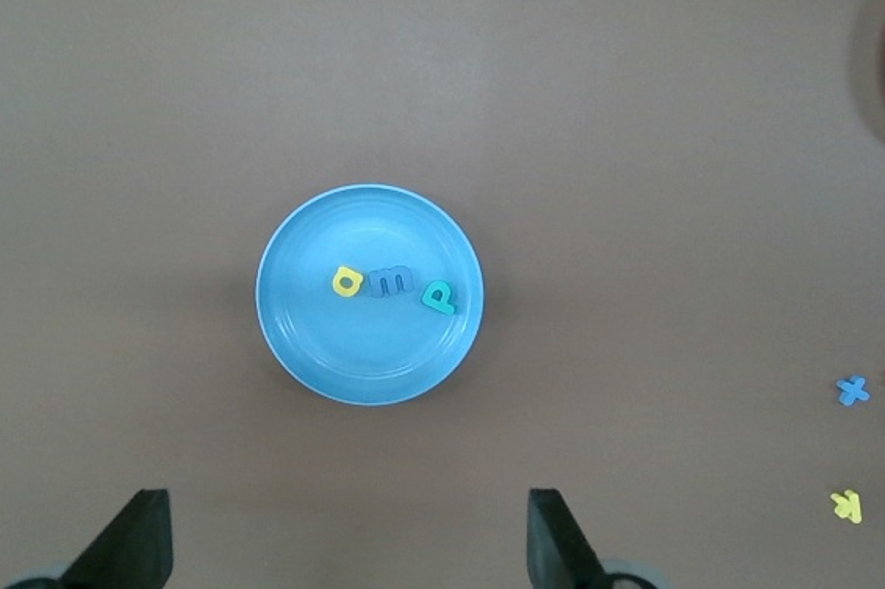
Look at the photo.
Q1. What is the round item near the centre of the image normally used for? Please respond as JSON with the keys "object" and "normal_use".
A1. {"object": "plate", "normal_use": "holding or serving food"}

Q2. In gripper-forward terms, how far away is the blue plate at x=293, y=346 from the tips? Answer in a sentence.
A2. In the gripper's forward direction, the gap from the tips to the blue plate at x=293, y=346 measures 37.8cm.

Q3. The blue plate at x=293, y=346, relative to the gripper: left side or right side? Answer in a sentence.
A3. To bring the tool in line with the blue plate at x=293, y=346, nudge it left.

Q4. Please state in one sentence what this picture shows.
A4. The picture shows a round blue plate holding three small colourful letter-shaped pieces on a plain brownish-grey surface, with two more small pieces lying to the right and dark gripper fingers at the bottom edge.

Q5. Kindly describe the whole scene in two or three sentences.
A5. A plain brownish-grey surface is viewed from above, with a round blue plate resting left of centre and carrying a yellow, a blue and a green letter-shaped piece. A blue cross-shaped piece and a yellow piece lie directly on the surface towards the right edge. Two dark gripper fingers extend into view along the bottom of the image.

